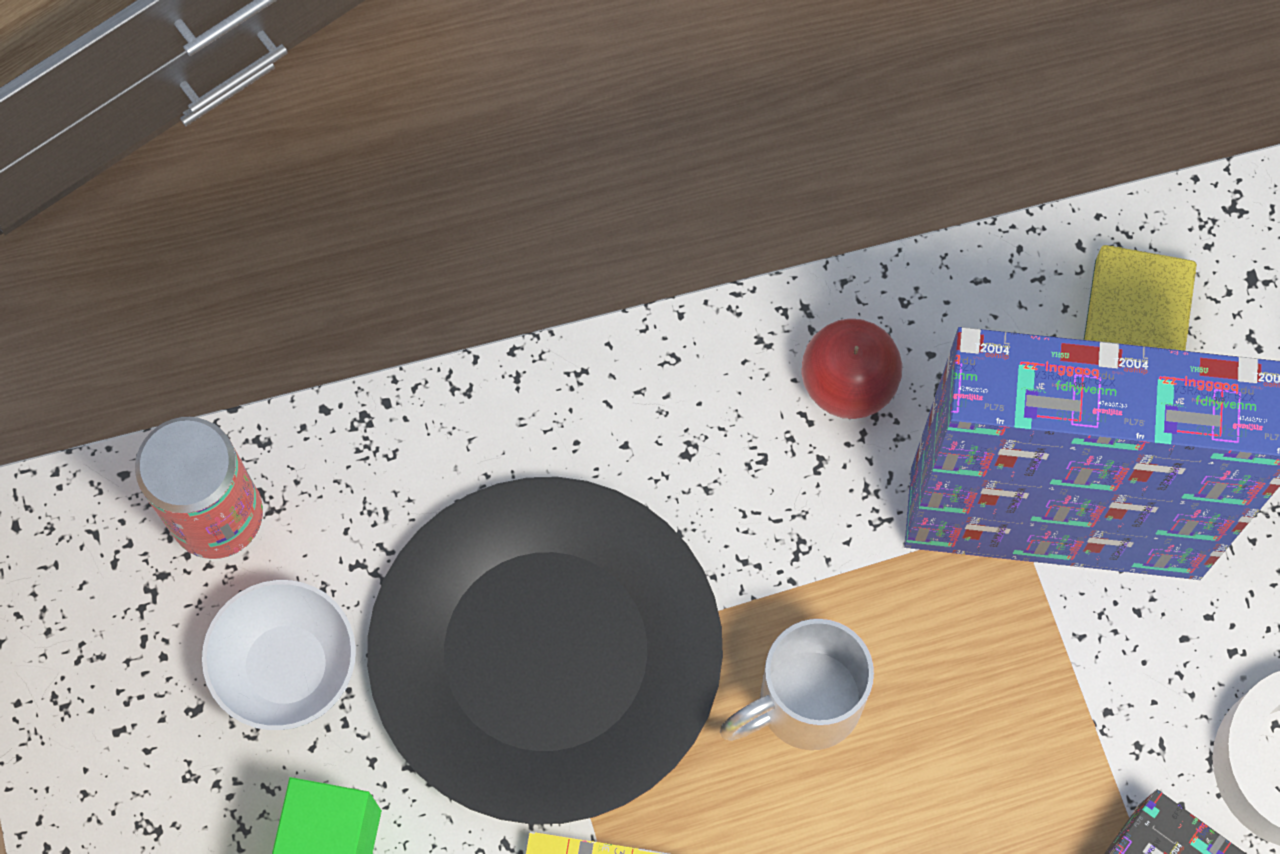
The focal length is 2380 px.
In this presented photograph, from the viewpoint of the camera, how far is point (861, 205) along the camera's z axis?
261.8cm

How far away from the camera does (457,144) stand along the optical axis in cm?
264.5

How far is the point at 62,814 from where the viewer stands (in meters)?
1.603

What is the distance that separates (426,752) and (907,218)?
1190 mm

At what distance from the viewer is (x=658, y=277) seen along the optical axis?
8.507ft

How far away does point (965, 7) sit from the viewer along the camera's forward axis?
2.694 meters

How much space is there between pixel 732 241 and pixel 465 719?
109.0 centimetres

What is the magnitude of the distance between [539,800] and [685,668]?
0.437ft

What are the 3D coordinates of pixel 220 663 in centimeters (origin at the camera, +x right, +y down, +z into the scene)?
(-28.5, 16.1, 161.7)

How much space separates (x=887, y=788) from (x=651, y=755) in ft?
0.528

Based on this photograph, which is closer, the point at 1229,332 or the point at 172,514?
the point at 172,514

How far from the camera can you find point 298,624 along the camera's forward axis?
163.8 centimetres

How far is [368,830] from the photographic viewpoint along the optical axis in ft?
5.100

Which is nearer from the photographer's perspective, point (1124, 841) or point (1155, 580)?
point (1124, 841)

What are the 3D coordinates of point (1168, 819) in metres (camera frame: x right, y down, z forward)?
(0.340, 0.252, 1.530)

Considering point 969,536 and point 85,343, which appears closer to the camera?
point 969,536

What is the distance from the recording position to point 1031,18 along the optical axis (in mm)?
2689
